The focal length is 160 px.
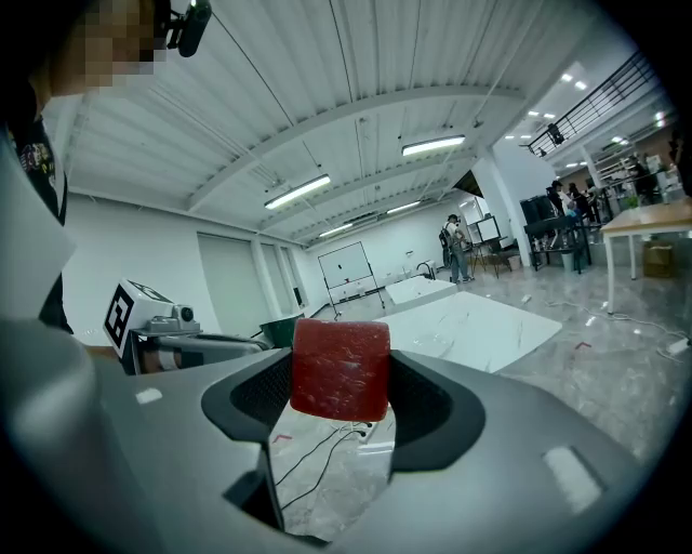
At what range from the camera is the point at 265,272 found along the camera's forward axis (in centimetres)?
394.7

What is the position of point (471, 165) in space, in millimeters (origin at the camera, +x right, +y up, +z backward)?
(3233, 2750, -3091)

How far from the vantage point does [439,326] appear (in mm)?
660

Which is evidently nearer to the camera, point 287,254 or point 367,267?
point 367,267

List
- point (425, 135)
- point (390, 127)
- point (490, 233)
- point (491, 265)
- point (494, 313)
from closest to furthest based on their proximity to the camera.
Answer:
point (494, 313)
point (390, 127)
point (425, 135)
point (490, 233)
point (491, 265)

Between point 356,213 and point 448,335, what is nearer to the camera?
point 448,335

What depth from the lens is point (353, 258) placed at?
4294 mm

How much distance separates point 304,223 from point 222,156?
327.4 centimetres

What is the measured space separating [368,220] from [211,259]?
4.292m

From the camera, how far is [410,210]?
4852mm

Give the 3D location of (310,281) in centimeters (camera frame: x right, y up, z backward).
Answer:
(-112.7, -28.6, -541.9)

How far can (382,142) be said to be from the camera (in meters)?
2.248

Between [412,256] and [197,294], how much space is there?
17.785 ft

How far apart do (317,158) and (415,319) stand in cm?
265.4

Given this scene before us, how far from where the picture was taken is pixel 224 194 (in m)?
2.198

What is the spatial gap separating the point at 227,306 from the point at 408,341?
3260mm

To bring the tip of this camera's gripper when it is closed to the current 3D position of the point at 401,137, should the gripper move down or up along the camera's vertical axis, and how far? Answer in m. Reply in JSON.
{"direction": "up", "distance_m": 2.307}

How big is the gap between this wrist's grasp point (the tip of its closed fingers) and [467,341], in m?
0.600

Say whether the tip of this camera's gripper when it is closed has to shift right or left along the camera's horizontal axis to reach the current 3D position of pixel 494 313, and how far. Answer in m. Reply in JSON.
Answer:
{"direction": "right", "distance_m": 0.634}

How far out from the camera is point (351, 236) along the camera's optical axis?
5185 millimetres

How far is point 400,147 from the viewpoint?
8.152ft

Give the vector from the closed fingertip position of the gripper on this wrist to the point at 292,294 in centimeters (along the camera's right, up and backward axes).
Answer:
(-160.1, -61.3, -481.5)

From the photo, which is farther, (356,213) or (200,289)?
(356,213)

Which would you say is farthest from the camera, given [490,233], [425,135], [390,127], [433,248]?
[433,248]

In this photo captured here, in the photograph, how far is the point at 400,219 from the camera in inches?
194.97

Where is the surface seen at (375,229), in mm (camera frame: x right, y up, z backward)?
(992, 1381, -5077)

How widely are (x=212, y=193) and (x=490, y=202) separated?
5.890 meters
